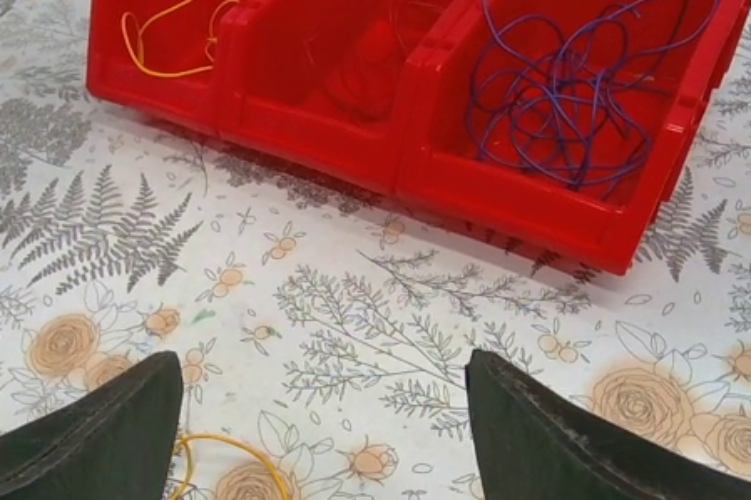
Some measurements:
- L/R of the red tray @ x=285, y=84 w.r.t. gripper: Left.
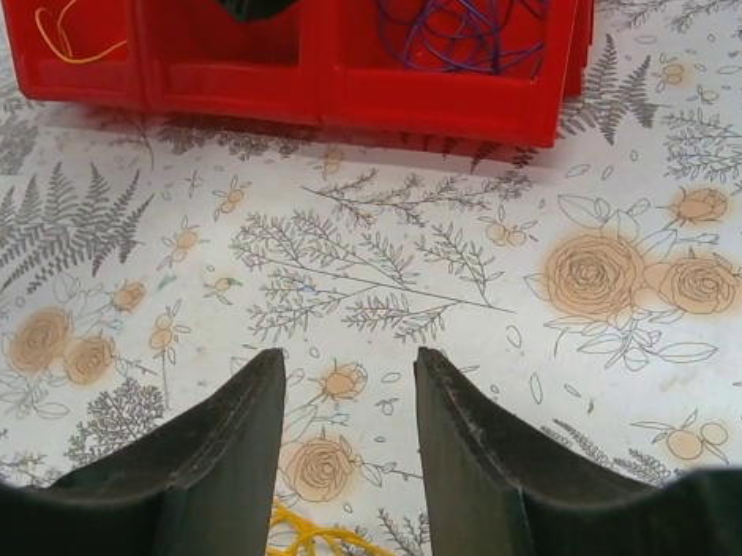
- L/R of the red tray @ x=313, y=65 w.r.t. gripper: Left.
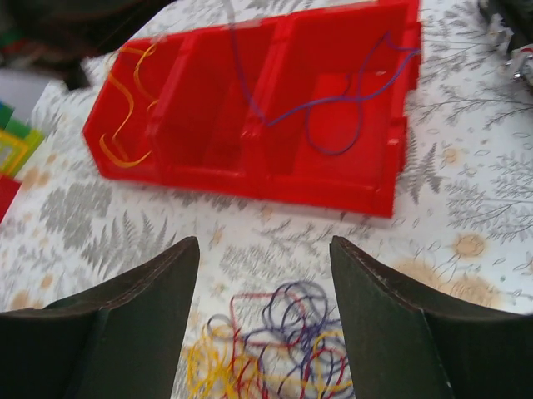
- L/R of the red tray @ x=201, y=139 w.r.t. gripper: Left.
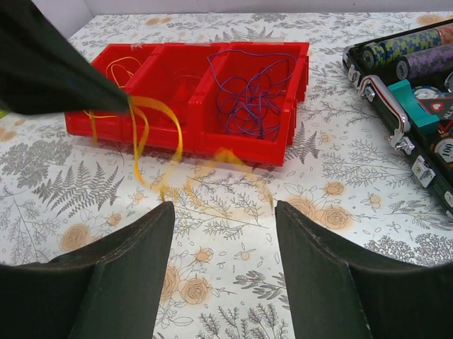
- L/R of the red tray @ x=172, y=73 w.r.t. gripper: Left.
